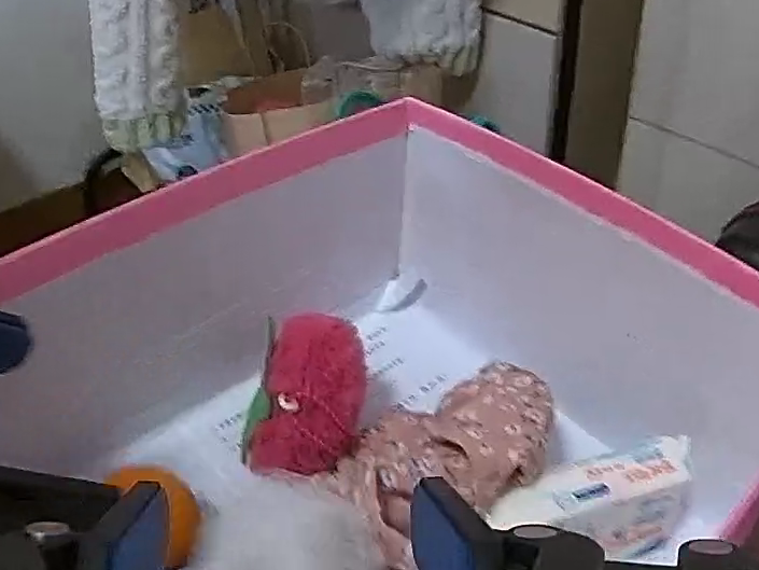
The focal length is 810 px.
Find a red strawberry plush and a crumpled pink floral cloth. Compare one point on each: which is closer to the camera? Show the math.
Red strawberry plush: pixel (309, 393), depth ~ 28.8 cm
Crumpled pink floral cloth: pixel (476, 420), depth ~ 26.1 cm
Comparison: 26.1 < 28.8
Closer: crumpled pink floral cloth
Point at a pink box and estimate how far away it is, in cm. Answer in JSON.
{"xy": [627, 214], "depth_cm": 26.1}
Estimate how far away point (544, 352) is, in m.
0.32
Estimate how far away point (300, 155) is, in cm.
30.4
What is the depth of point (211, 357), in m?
0.33
